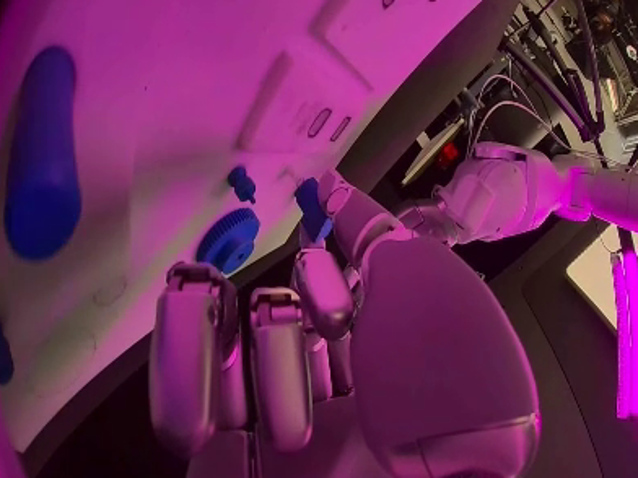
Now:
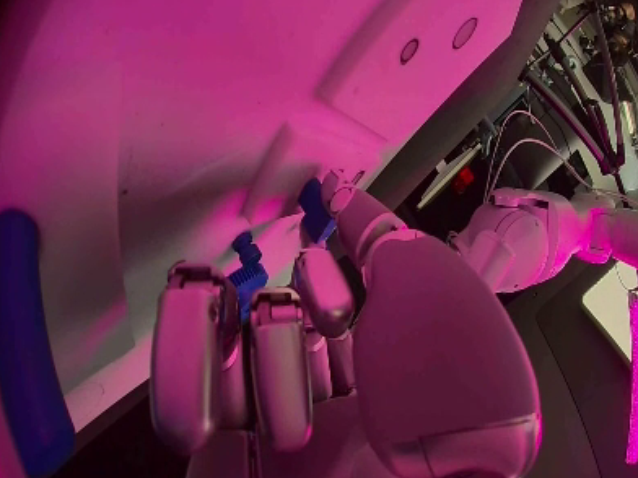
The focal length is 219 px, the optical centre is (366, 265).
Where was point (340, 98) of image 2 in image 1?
[331, 33]
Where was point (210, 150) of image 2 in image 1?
[219, 65]
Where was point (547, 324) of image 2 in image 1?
[534, 296]
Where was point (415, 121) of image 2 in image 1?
[398, 73]
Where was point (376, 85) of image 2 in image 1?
[362, 25]
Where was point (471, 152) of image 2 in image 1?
[453, 127]
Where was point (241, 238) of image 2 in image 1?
[236, 171]
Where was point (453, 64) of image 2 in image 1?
[430, 15]
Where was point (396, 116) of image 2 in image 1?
[379, 62]
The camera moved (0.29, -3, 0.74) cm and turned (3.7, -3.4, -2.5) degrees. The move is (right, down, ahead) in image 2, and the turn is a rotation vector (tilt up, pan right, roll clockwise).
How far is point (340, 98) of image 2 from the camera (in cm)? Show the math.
Match in image 1: (331, 33)
Lens distortion: too large to triangulate
Depth ≈ 8.4 cm
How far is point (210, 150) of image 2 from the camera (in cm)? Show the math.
Match in image 1: (219, 65)
Lens distortion: too large to triangulate
Depth ≈ 6.2 cm
